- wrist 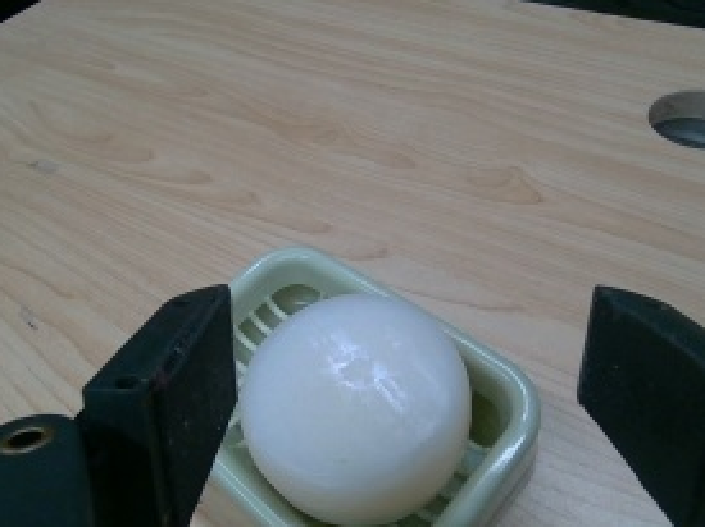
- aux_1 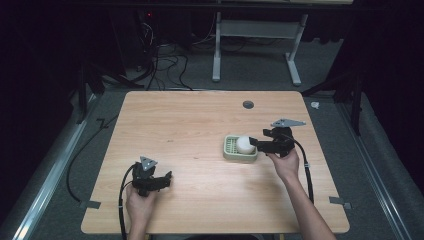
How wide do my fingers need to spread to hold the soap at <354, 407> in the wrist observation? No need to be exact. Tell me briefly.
Close to 0.06 meters.
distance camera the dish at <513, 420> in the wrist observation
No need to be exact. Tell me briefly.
The camera is 0.16 meters from the dish at <513, 420> in the wrist observation.
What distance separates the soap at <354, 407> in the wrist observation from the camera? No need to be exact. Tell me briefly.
About 0.15 meters from the camera.
